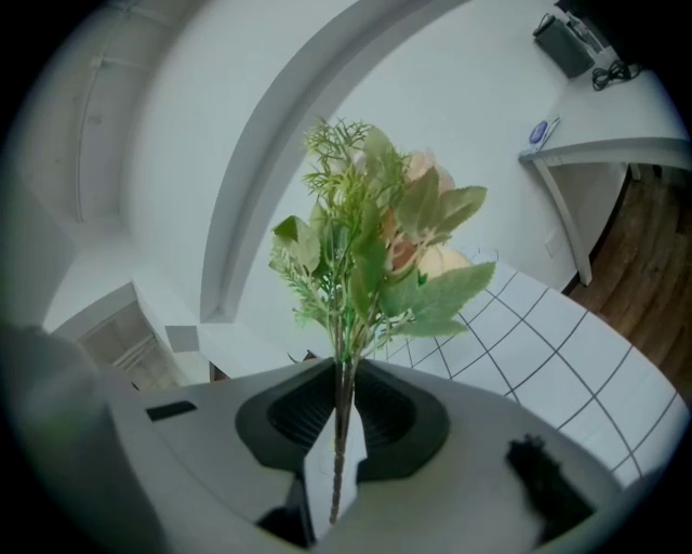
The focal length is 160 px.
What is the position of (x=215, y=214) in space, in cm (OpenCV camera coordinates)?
(-48.1, -22.5, 48.9)

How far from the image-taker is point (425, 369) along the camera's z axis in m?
0.257

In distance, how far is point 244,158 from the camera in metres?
0.432

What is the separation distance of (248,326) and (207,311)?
0.274 metres

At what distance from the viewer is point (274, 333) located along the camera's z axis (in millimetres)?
883

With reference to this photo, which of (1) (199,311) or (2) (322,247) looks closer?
(2) (322,247)

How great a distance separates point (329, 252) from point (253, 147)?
61.3 cm

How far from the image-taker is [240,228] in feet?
2.134

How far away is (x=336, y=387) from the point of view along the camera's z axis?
0.093 metres

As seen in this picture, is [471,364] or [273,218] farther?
[273,218]

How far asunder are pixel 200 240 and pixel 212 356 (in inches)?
34.60

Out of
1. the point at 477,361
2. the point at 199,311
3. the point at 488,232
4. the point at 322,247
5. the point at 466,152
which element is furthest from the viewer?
the point at 199,311

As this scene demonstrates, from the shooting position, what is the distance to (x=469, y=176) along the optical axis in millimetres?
408

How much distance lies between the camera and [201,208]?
47.3 cm

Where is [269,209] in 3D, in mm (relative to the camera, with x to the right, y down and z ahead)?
(-303, -264, 591)

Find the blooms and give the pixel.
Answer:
(372, 234)

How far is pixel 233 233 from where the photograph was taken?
65.2 centimetres

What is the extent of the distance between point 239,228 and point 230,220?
6.9cm

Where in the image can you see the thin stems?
(342,433)
